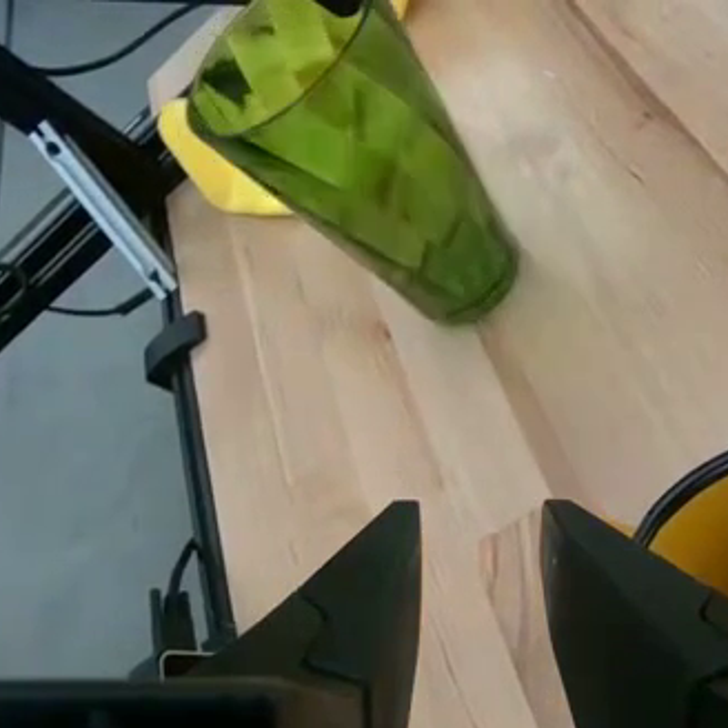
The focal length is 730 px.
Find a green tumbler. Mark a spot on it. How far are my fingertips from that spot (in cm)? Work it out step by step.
Where the fingertips would meet: at (493, 528), depth ≈ 10.9 cm
Green tumbler: at (318, 109), depth ≈ 26.9 cm
Ahead = object depth - fingertip depth = 26.9 - 10.9 = 16.0 cm
Right of the fingertips ≈ -4.9 cm
Down from the fingertips ≈ -12.8 cm
Straight-line distance = √(ahead² + right² + down²) = √(16.0² + (-4.9)² + (-12.8)²) = 21.1 cm
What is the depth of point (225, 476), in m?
0.445
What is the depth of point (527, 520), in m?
0.325
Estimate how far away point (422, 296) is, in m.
0.362
